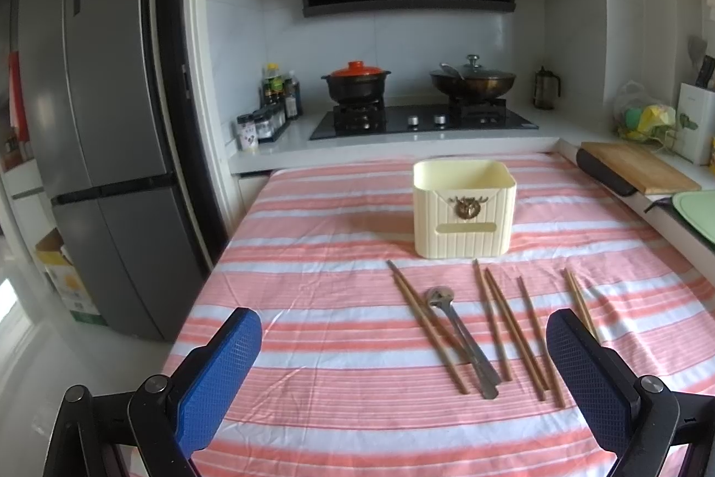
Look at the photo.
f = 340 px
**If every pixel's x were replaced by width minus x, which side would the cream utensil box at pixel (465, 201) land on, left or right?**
left

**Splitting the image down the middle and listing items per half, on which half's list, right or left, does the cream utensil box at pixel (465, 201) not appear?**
left

